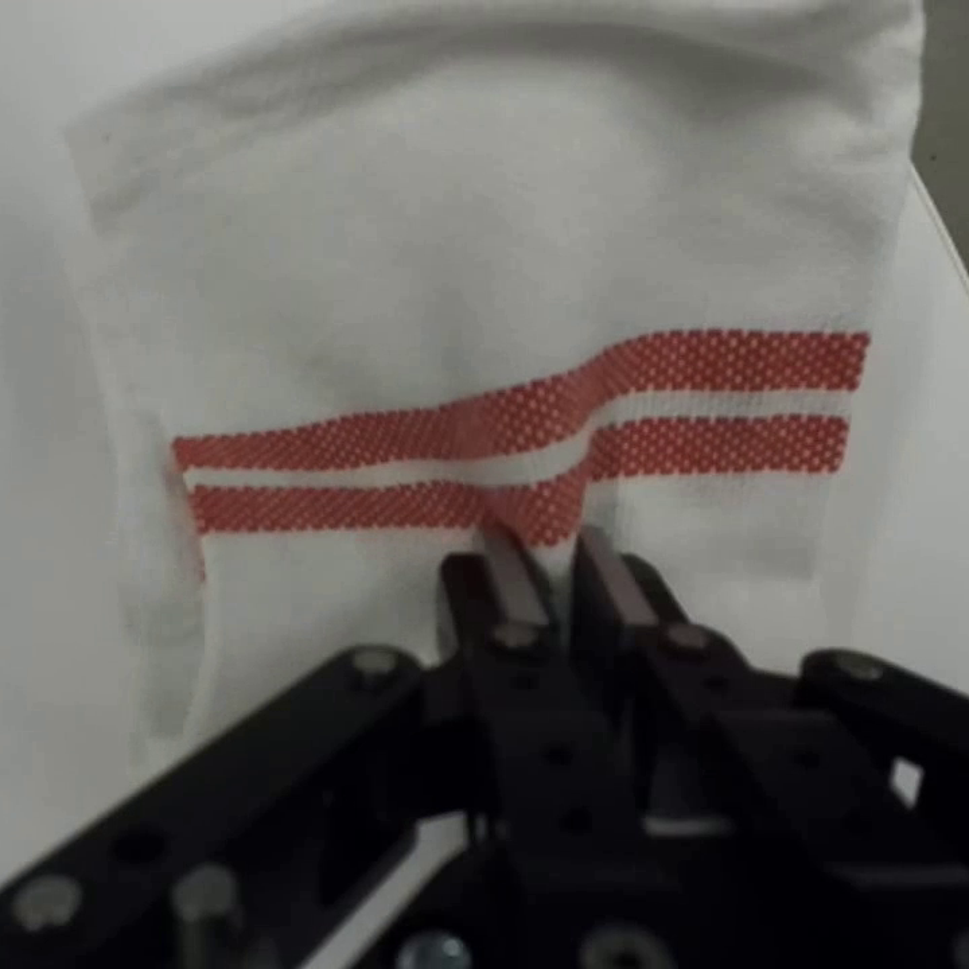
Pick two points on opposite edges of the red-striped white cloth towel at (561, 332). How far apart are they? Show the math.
Physical span ≈ 14.0 cm
Endpoints: (105, 390), (872, 293)
Span in the image = √((872 - 105)² + (390 - 293)²) = 773 px
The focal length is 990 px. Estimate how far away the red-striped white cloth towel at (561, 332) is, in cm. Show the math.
Distance from the camera = focal length · physical span / span in the image = 990 · 14.0 / 773 = 17.9 cm
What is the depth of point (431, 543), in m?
0.183
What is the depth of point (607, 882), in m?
0.079
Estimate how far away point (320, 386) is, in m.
0.183
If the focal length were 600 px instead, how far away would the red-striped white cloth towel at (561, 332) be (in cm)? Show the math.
Distance from the camera = focal length · physical span / span in the image = 600 · 14.0 / 773 = 10.9 cm
